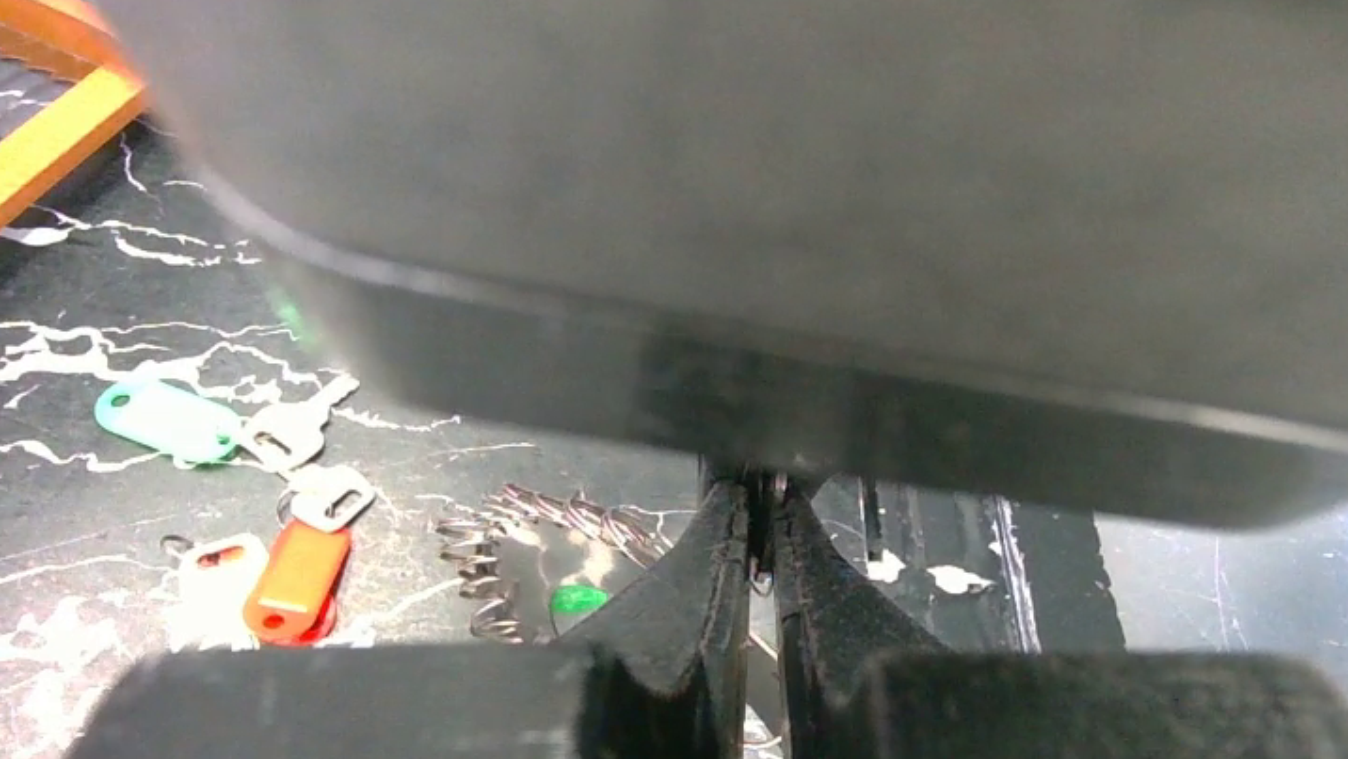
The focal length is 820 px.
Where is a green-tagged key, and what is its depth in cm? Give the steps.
Position in the image: (153, 413)
Edges: (104, 393), (234, 448)
Span in pixels = √((234 − 104)² + (448 − 393)²) = 141 px
Actual span ≈ 4.9 cm
Depth = focal length × actual span / span in pixels = 820 × 4.9 / 141 = 28.5 cm
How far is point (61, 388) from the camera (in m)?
0.280
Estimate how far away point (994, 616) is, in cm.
36.0
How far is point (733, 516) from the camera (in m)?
0.122
